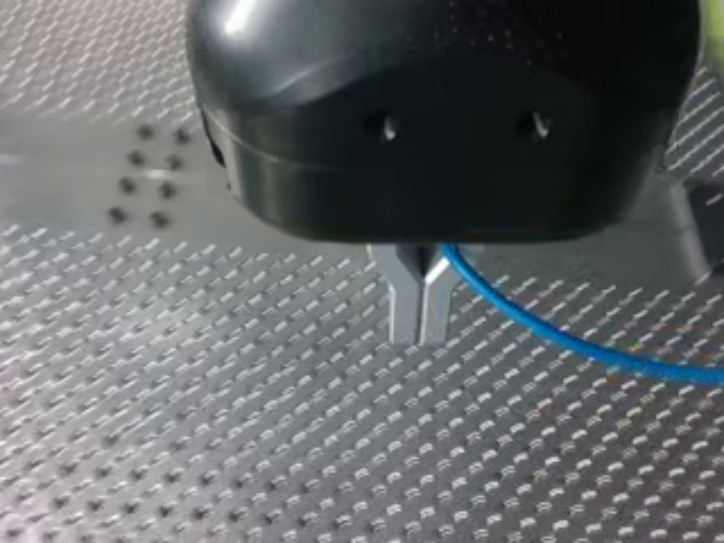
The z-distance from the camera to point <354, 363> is 0.46 metres.
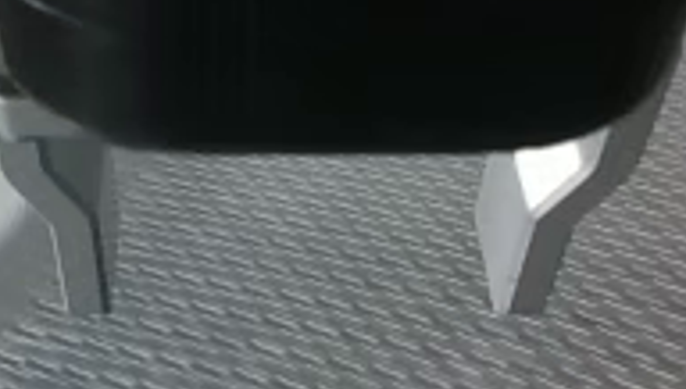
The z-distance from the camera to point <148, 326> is 0.53 metres.
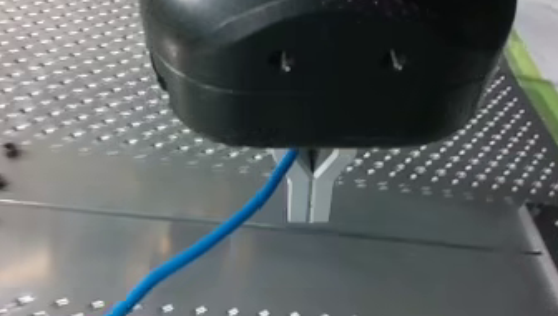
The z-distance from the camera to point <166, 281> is 0.31 metres.
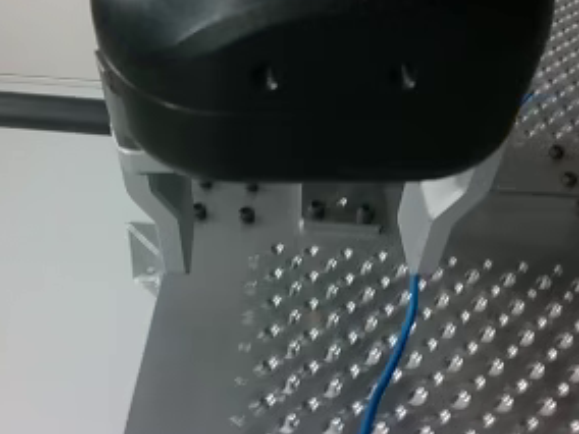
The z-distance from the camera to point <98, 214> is 1.40 metres.
